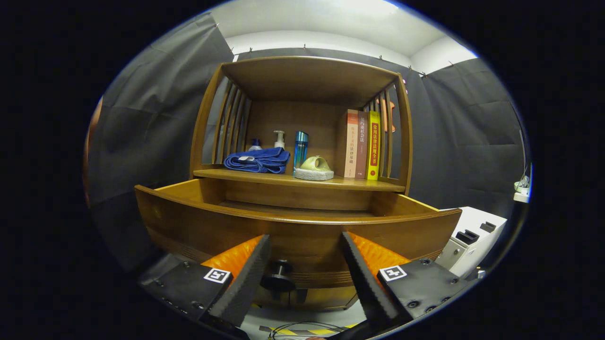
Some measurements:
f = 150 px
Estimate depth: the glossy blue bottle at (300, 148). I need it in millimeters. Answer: About 634 millimeters.
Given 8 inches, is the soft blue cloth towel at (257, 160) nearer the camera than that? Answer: no
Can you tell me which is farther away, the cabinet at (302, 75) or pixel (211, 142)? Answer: Pixel (211, 142) is more distant.
